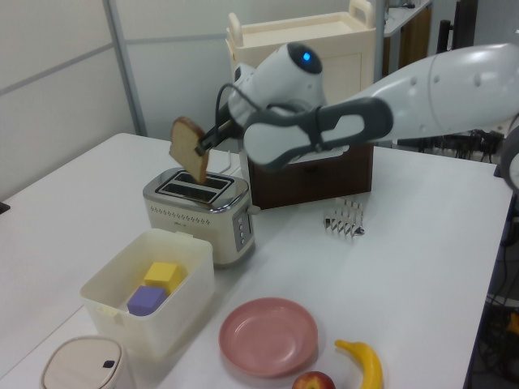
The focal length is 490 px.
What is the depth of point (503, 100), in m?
0.60
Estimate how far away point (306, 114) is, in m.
0.73
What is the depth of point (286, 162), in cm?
78.2
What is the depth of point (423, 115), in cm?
66.0
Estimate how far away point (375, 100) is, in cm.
67.4
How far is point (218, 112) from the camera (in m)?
0.96
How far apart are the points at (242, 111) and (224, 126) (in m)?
0.07
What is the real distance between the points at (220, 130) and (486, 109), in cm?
49.9
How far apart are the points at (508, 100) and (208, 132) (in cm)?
57.8
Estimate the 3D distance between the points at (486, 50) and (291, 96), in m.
0.32
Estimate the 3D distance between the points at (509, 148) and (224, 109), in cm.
52.8
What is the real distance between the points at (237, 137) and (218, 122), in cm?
4.6
